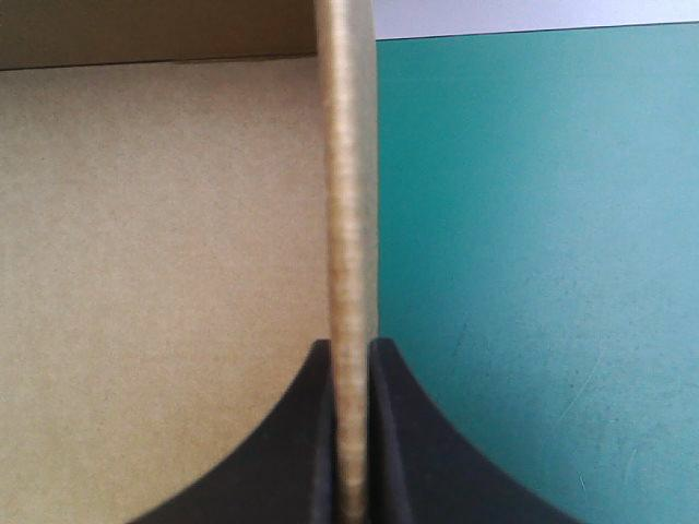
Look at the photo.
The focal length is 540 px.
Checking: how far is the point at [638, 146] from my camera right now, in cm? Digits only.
40
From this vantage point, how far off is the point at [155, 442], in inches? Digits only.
7
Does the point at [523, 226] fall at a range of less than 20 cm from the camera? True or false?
False.
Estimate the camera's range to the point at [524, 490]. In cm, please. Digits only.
7
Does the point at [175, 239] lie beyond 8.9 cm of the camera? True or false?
True.
